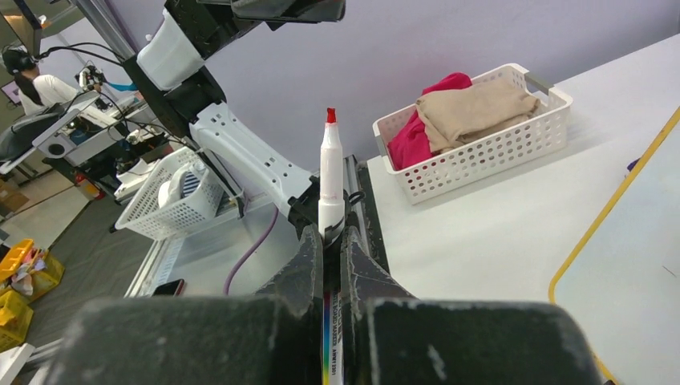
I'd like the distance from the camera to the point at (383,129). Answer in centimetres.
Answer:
I'd estimate 72.0 centimetres.
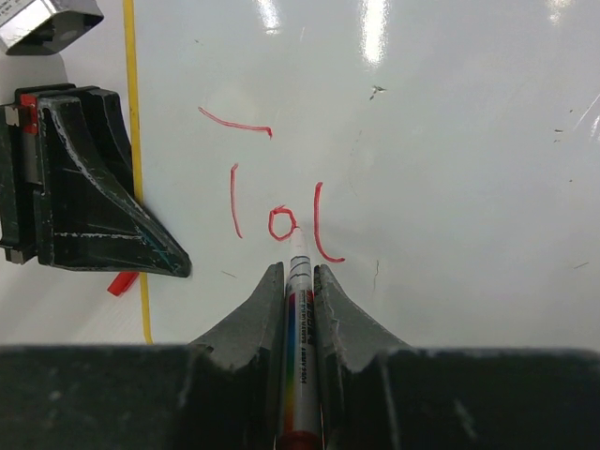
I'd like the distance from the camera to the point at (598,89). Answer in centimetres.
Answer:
I'd estimate 13.6 centimetres.
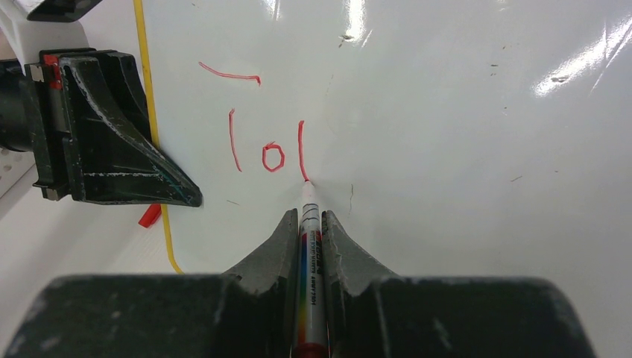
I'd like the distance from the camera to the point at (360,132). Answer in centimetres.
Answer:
I'd estimate 17.4 centimetres.
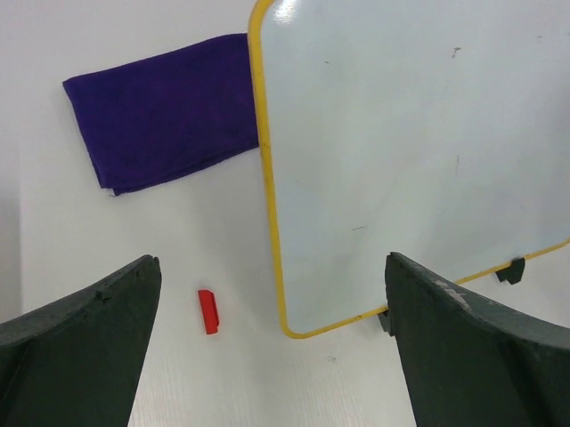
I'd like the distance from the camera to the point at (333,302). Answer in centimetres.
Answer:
I'd estimate 33.7 centimetres.
